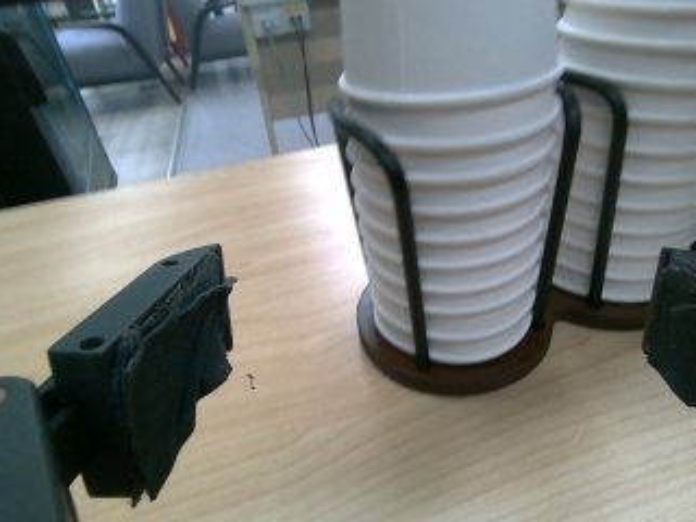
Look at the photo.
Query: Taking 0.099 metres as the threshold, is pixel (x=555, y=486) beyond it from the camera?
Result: yep
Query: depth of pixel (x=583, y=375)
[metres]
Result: 0.224
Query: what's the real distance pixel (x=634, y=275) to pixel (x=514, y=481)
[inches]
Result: 4.9
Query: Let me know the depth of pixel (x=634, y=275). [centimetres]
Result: 23.2
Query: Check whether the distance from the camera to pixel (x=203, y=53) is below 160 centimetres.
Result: nope
